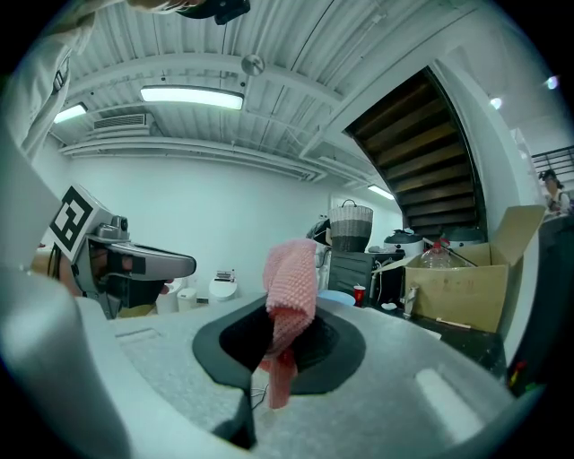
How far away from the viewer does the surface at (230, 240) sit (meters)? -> 2.133m or so.
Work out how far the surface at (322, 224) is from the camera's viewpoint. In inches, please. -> 74.4in from the camera.
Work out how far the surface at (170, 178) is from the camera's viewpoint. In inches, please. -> Roughly 71.8in.
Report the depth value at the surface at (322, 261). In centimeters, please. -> Its depth is about 181.7cm.
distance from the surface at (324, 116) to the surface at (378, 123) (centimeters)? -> Around 72.0cm, point to point.
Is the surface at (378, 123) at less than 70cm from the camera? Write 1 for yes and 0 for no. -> 0
